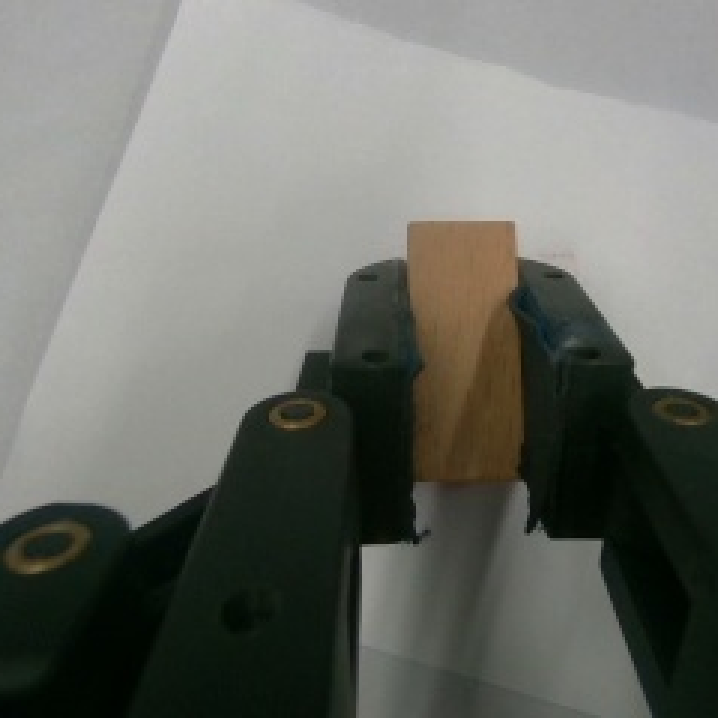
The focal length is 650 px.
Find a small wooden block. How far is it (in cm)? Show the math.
Position in the image: (465, 351)
Edge pixels: (461, 224), (469, 481)
Span in pixels = √((469 - 461)² + (481 - 224)²) = 257 px
Physical span ≈ 3.9 cm
Depth = focal length · physical span / span in pixels = 650 · 3.9 / 257 = 9.9 cm
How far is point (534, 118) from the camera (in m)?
0.118
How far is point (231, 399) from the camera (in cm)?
10.7
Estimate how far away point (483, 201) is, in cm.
11.5
